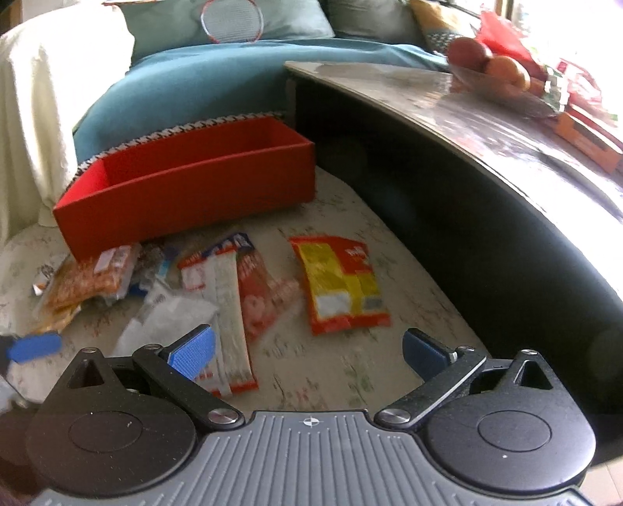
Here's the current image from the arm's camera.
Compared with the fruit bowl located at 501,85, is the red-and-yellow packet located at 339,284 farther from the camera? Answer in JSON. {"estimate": false}
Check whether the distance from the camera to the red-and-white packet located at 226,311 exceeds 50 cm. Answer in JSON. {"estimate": false}
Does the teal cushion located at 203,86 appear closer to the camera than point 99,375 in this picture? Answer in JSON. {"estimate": false}
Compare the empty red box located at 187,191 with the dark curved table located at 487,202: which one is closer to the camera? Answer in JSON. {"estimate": "dark curved table"}
